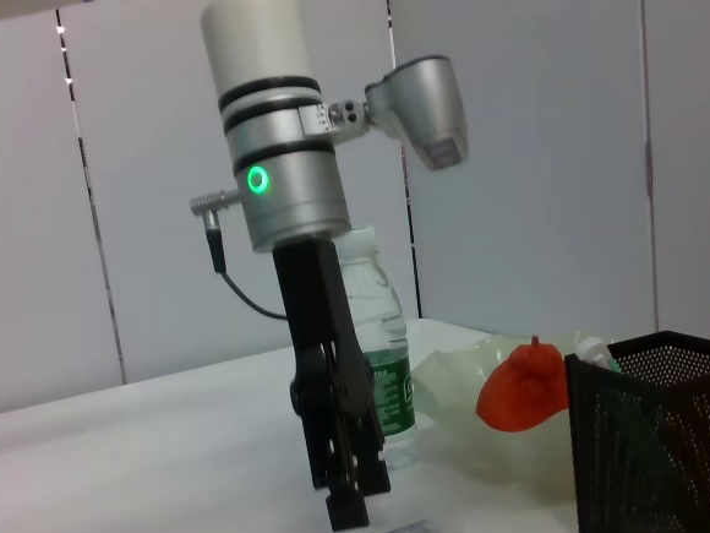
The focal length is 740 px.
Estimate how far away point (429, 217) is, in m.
0.992
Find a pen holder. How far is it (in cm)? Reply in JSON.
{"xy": [657, 428], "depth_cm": 34.6}
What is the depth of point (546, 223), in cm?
79.4
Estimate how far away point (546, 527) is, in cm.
44.6
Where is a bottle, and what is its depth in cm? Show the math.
Pixel: (375, 306)
Endpoints: (358, 230), (411, 463)
Span in pixels = √((411 − 358)² + (463 − 230)²) = 239 px
Actual span ≈ 17.9 cm
Depth = focal length × actual span / span in pixels = 740 × 17.9 / 239 = 55.4 cm
